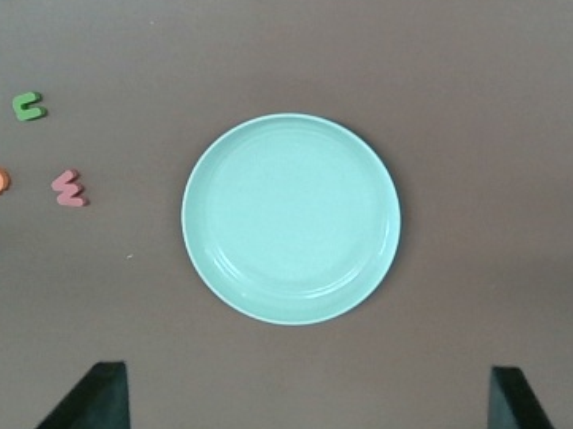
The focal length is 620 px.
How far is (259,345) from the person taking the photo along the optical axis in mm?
629

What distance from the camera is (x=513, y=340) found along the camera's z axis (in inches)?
23.23

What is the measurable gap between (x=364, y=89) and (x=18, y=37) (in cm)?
32.3

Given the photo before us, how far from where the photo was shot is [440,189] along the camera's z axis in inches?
22.09

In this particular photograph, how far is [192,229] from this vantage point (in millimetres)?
585

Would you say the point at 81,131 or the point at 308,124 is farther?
the point at 81,131

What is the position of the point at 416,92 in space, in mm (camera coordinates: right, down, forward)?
(118, -110, 541)

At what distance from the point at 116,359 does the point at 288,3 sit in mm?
392

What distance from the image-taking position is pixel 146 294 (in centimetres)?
63.2

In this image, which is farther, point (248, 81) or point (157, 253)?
point (157, 253)

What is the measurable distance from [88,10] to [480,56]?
358 mm

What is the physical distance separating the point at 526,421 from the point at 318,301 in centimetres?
47.7

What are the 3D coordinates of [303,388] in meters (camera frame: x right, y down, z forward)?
(0.019, 0.173, 0.635)

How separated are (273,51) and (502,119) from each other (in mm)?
217

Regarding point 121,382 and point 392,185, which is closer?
point 121,382

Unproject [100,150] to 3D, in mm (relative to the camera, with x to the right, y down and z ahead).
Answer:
(-174, -62, 598)

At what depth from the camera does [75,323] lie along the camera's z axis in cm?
65.1

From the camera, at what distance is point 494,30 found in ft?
1.694

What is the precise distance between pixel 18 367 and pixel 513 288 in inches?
19.87

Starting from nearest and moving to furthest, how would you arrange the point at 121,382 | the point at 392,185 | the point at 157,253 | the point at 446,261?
the point at 121,382 < the point at 392,185 < the point at 446,261 < the point at 157,253

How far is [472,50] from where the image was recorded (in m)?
0.524

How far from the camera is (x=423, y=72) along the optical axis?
535 millimetres

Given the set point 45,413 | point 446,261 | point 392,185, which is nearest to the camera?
point 392,185
